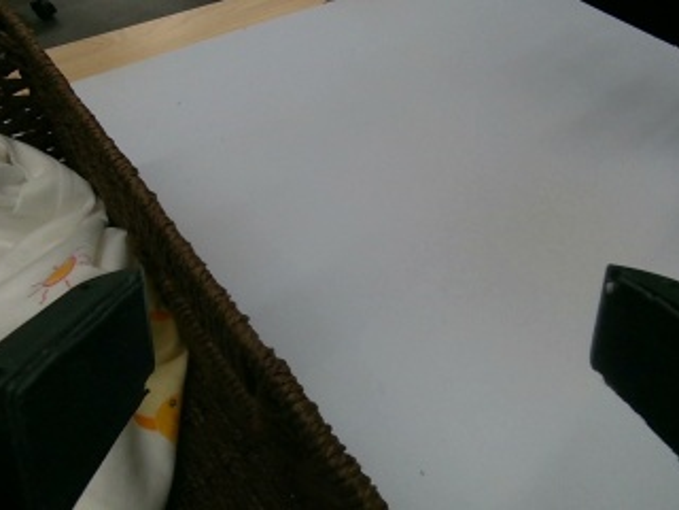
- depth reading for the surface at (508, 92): 440 mm
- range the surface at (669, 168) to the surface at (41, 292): 465 mm
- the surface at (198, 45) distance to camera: 429 mm
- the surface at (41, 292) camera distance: 177 mm
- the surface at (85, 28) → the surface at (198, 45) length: 1345 mm
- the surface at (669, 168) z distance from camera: 400 mm
